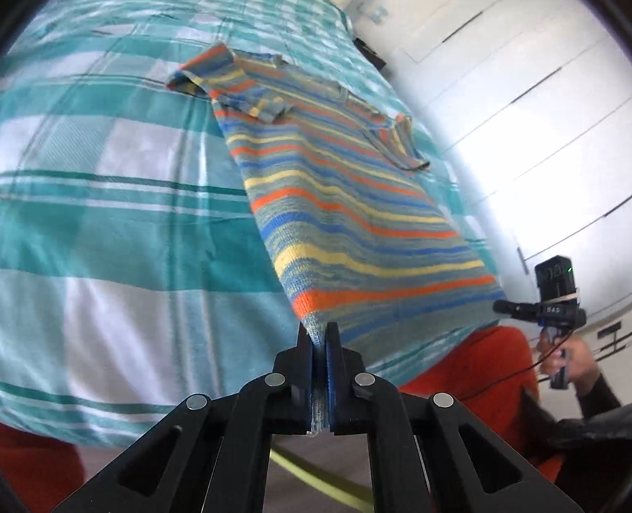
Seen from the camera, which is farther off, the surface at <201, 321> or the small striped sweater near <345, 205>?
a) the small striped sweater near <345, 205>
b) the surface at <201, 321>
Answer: a
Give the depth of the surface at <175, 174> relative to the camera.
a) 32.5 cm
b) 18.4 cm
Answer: b
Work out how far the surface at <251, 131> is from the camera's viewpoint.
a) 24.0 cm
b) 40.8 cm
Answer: a
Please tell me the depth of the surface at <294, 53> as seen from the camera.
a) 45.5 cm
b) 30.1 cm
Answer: a
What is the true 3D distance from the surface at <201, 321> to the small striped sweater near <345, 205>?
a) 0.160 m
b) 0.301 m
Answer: a
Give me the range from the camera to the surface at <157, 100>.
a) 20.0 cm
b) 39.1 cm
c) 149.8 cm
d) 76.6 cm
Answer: a
